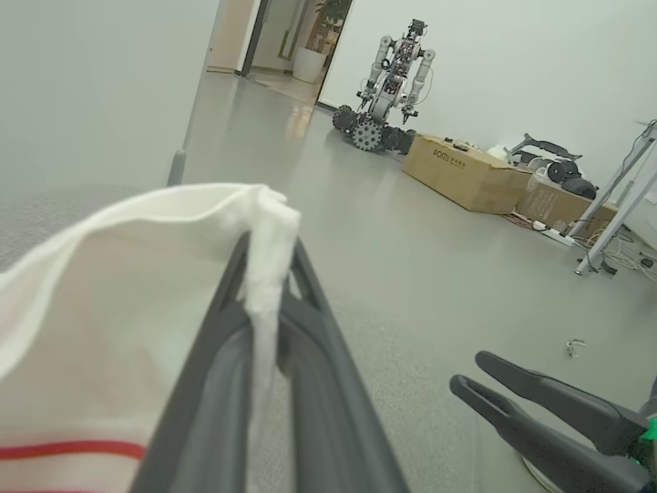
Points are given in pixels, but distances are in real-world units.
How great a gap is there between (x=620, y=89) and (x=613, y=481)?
3.407 meters

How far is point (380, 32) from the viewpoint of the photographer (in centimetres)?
320.0

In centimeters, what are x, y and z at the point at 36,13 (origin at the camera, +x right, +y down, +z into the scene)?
(-40.7, -33.0, 54.5)

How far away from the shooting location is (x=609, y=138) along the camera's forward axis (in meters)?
3.035

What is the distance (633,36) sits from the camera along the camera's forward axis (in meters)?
2.860

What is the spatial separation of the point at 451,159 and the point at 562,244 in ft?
2.343

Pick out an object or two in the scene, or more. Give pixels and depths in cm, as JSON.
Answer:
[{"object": "floor", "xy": [400, 271], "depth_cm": 150.0}]

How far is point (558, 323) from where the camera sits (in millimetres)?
1562

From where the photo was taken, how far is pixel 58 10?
570mm

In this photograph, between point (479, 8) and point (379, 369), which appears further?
point (479, 8)

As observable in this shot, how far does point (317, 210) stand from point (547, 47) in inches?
86.90

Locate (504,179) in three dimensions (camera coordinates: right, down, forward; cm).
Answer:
(89.4, -34.7, 243.5)

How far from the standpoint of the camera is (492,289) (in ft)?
5.363

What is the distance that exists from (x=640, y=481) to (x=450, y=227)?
78.09 inches

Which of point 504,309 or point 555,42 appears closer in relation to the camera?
point 504,309

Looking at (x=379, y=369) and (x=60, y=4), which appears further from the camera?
(x=60, y=4)

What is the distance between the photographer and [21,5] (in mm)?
520

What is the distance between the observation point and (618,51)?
2902mm
